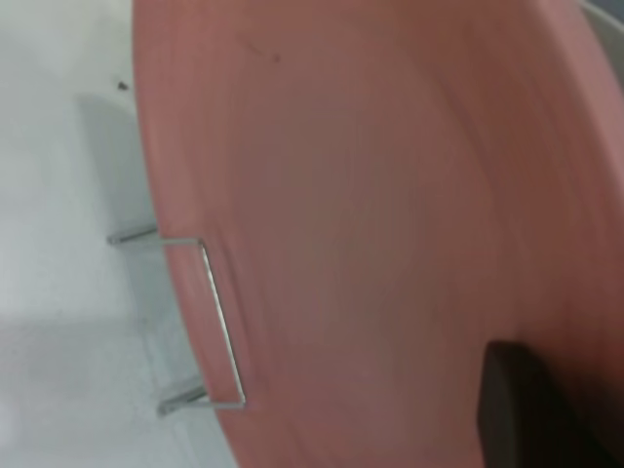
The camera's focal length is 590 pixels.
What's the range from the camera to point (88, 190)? About 28.8 centimetres.
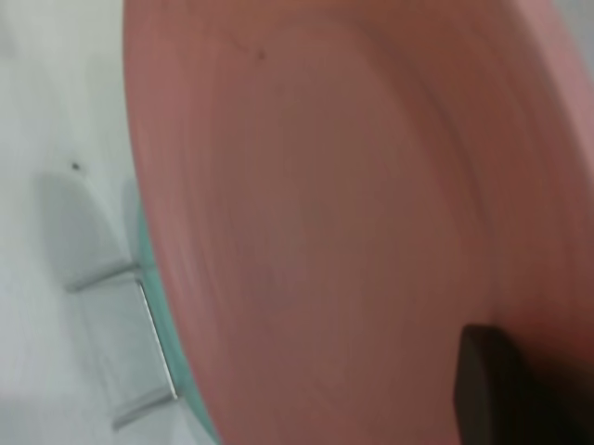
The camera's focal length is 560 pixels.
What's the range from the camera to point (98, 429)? About 33.1 centimetres.
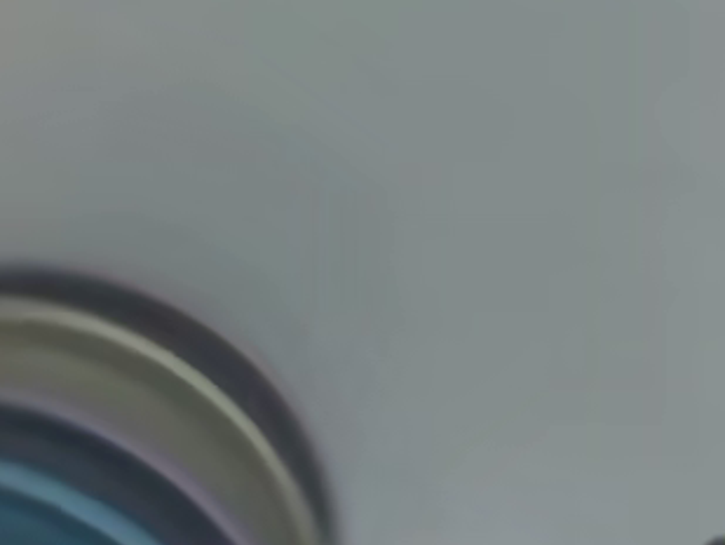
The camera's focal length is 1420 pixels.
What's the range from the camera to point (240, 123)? About 45.4 centimetres.
